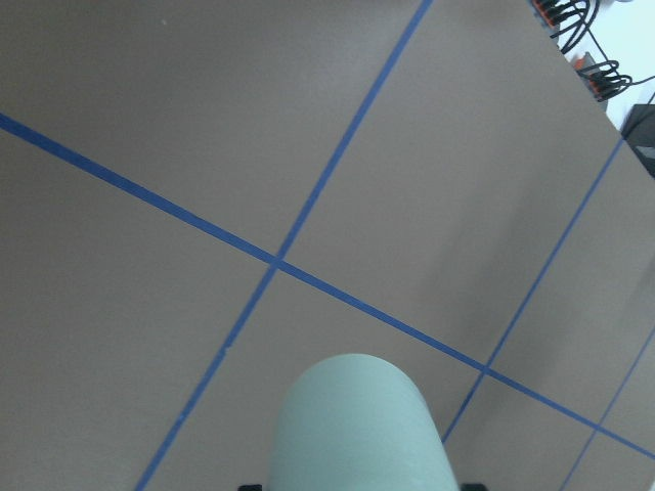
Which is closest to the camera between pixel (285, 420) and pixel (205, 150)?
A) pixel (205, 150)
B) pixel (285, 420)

B

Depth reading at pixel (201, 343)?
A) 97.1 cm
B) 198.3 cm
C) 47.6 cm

C

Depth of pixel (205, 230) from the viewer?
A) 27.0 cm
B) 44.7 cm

B

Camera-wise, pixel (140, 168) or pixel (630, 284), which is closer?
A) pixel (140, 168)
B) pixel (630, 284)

A

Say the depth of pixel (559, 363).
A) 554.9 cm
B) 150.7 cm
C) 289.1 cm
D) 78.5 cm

D

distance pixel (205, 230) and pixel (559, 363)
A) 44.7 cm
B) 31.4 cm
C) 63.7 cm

C

